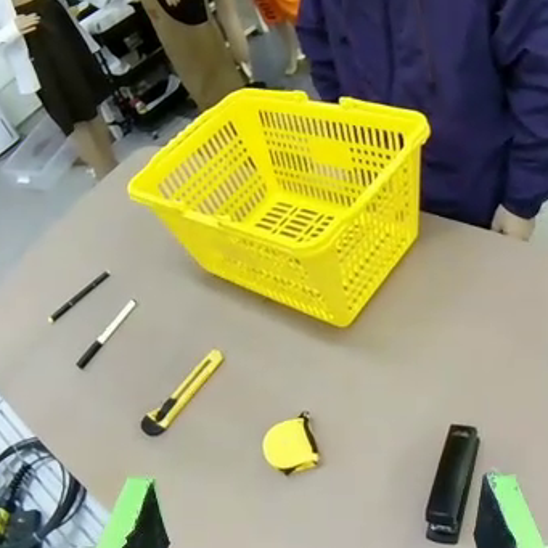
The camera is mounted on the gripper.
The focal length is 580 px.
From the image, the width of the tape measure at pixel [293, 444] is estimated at 2.3 inches.
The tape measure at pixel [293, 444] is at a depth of 25.0 inches.
